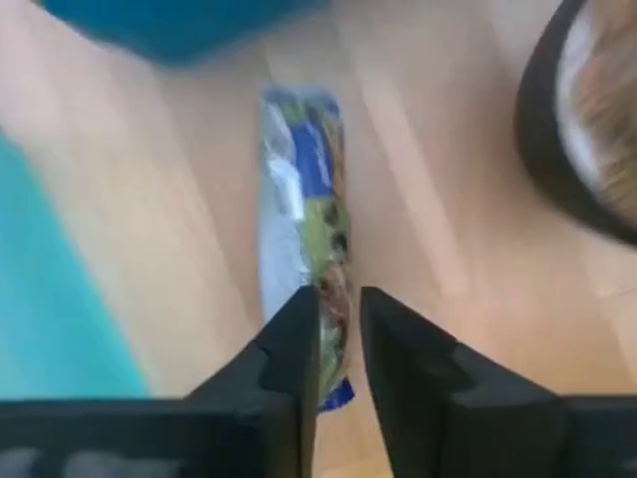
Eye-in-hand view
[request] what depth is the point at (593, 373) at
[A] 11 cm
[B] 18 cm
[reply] B
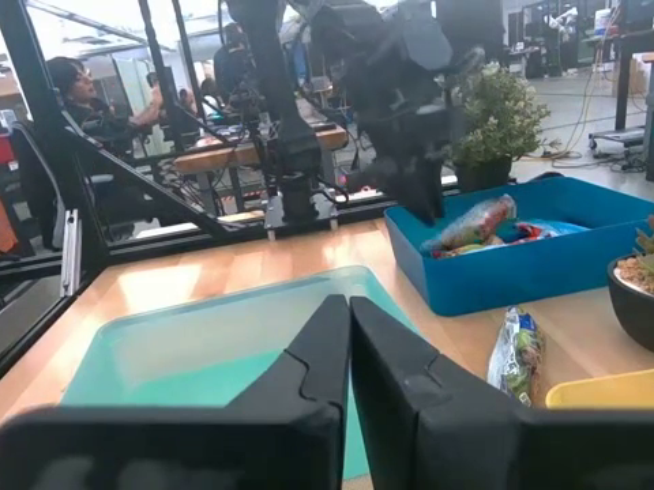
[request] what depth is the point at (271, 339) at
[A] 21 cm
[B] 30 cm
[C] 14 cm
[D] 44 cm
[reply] D
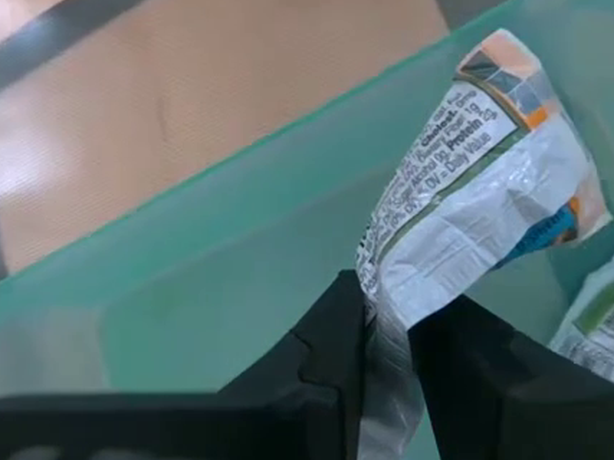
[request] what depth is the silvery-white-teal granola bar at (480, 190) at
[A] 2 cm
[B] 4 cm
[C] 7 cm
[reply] C
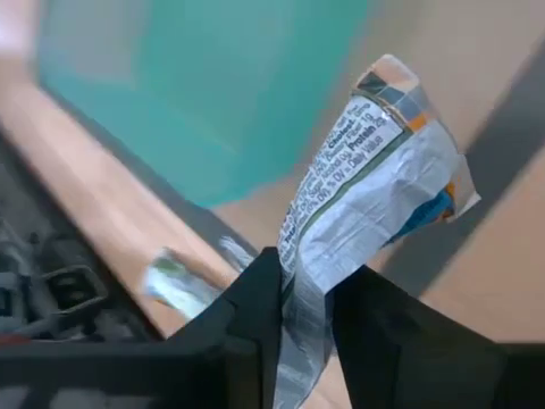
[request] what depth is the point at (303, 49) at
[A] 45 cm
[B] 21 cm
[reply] B
